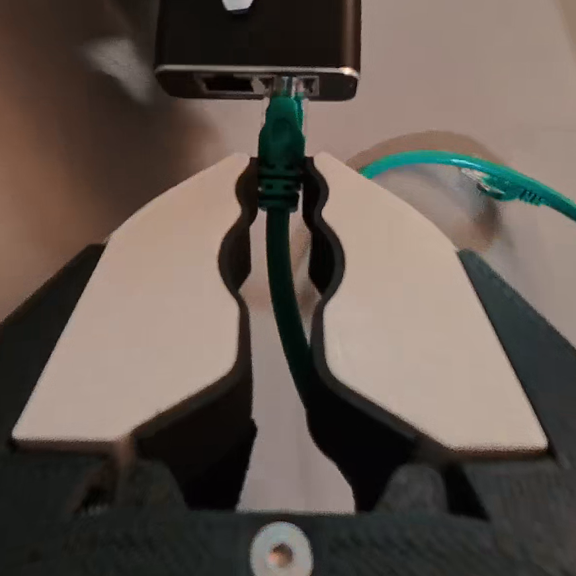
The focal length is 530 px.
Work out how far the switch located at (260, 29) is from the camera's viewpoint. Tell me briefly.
Roughly 12.2 centimeters from the viewpoint.
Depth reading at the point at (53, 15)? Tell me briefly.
Close to 15.8 centimeters.
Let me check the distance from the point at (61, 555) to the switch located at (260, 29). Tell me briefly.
Straight line: 11.2 centimeters.
